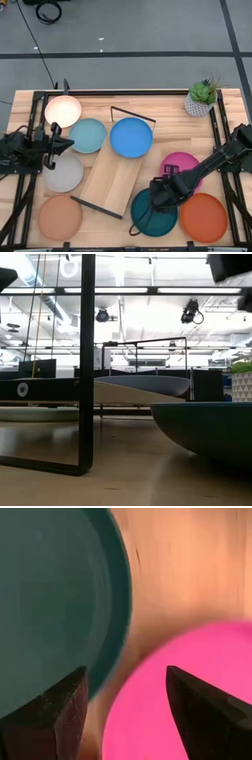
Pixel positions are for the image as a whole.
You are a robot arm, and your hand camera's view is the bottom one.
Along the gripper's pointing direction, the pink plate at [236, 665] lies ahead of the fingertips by 8.0 cm.
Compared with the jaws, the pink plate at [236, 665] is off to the right.
